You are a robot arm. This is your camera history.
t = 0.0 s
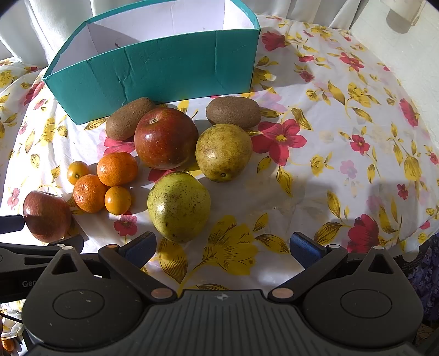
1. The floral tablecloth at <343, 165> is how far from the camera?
24.4 centimetres
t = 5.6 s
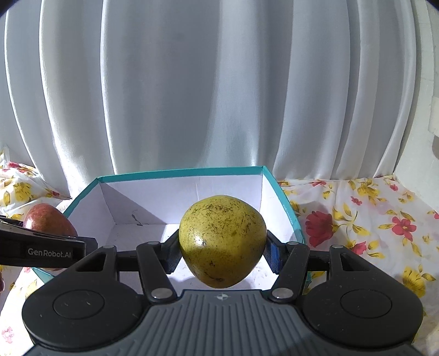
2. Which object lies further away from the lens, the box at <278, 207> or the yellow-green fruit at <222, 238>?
The box
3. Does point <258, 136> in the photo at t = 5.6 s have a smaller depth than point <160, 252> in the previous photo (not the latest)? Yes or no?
No
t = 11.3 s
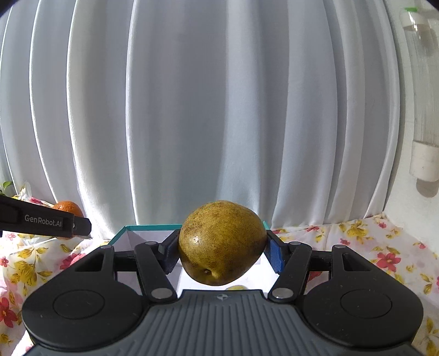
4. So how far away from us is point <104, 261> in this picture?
7.1 centimetres
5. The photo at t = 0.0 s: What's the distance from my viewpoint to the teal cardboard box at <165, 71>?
21.3 centimetres
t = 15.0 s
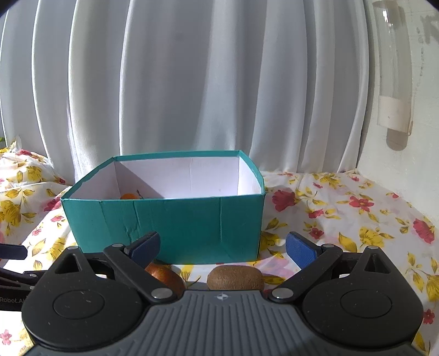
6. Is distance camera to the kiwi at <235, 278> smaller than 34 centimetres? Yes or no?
Yes
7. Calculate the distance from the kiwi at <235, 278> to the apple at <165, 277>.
7.7 centimetres
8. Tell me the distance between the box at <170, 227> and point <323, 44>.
55.8 centimetres
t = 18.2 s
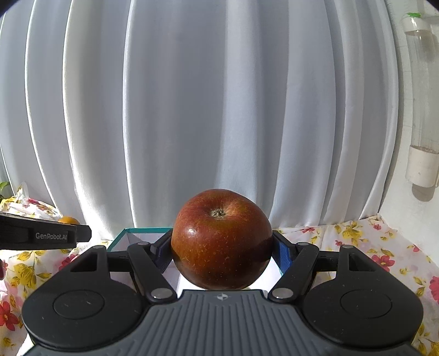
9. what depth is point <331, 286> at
5.4 centimetres
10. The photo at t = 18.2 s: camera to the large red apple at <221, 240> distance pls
9.5 centimetres
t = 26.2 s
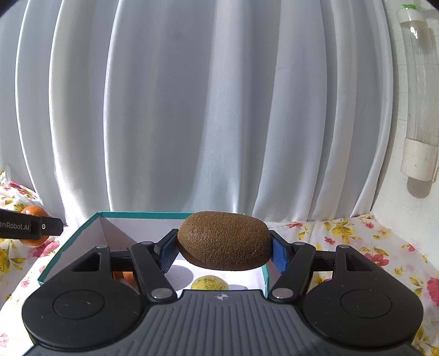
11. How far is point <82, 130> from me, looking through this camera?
35.8 centimetres
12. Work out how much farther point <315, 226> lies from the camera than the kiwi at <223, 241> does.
37.2 centimetres
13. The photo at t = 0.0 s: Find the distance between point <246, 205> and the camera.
21.8 centimetres
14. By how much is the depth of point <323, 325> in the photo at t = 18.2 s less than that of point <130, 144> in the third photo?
34.9 centimetres
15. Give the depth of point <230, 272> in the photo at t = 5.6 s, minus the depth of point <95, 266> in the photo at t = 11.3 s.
3.0 centimetres
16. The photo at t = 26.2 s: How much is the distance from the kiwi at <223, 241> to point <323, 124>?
38.8 centimetres
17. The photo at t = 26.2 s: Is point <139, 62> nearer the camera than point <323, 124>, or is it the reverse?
Point <139, 62>
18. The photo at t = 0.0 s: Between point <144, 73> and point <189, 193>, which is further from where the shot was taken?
Point <144, 73>
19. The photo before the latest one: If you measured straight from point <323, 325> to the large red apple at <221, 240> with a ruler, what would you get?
6.3 centimetres
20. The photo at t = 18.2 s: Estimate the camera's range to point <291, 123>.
40.8 centimetres
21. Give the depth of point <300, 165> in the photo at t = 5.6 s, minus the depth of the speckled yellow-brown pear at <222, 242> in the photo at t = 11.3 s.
32.6 centimetres
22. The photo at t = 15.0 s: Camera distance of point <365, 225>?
33.3 centimetres
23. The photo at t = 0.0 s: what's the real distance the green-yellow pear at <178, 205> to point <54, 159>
23.3 centimetres
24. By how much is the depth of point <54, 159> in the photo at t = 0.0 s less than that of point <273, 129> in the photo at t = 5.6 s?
15.2 centimetres
